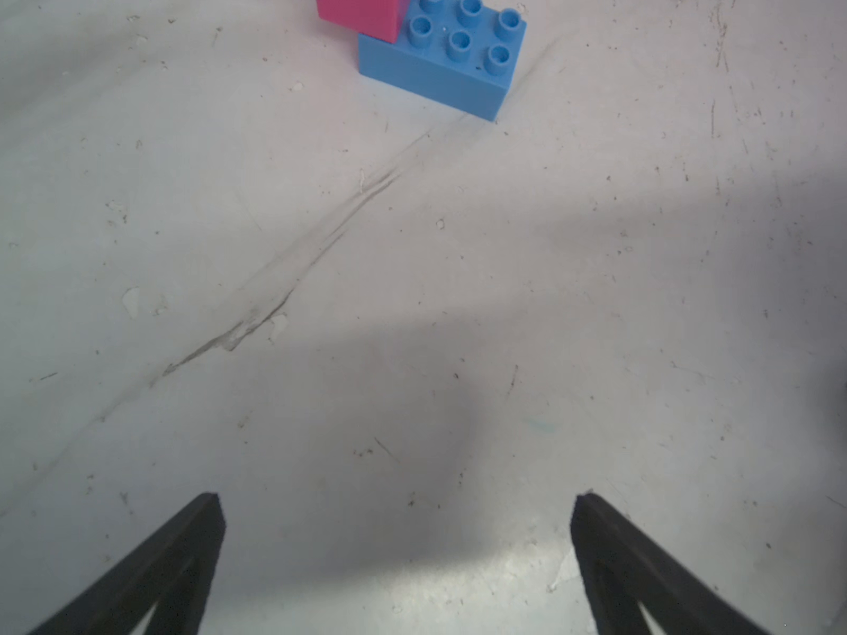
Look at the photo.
the blue brick at <454, 54> range from camera (metres): 0.138
the blue brick at <454, 54> sideways distance from gripper (metres): right 0.020
